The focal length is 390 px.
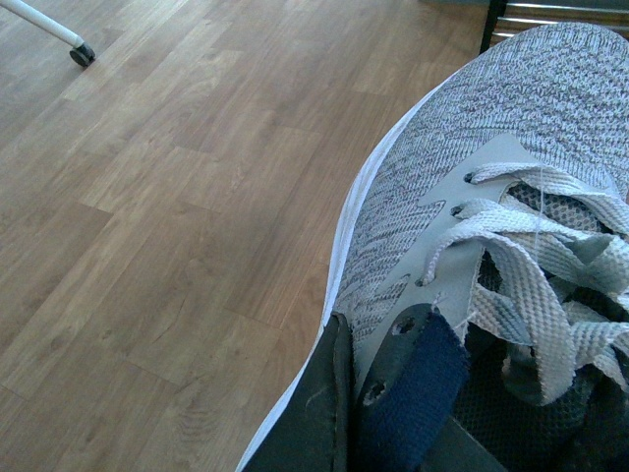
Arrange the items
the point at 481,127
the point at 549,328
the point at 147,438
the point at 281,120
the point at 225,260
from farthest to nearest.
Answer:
the point at 281,120 → the point at 225,260 → the point at 147,438 → the point at 481,127 → the point at 549,328

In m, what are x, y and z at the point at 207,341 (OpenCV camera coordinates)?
(-0.164, 0.156, 0.605)

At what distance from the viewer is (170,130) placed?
90.4 centimetres

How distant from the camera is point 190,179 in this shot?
805 mm

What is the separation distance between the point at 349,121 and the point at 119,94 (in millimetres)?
639

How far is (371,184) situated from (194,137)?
81.7 centimetres

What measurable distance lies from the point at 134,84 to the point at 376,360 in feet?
3.86

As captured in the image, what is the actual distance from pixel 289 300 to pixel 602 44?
1.750 ft

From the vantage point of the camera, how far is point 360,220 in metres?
0.14

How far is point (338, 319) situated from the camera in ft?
0.30

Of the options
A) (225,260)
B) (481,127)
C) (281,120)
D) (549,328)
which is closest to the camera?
(549,328)

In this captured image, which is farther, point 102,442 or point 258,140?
point 258,140

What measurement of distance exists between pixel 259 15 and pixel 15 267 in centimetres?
91.7

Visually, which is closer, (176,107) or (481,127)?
(481,127)

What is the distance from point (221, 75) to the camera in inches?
39.21

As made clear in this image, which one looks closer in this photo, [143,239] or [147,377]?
[147,377]

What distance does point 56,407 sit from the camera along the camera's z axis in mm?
588

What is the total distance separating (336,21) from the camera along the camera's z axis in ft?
3.46

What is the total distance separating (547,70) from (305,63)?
92.4cm

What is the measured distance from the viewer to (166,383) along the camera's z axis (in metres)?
0.58

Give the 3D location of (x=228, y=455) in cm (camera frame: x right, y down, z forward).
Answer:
(-11.3, 28.5, 51.5)

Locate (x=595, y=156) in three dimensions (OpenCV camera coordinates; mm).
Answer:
(78, -23, 108)

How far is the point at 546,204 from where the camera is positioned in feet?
0.31
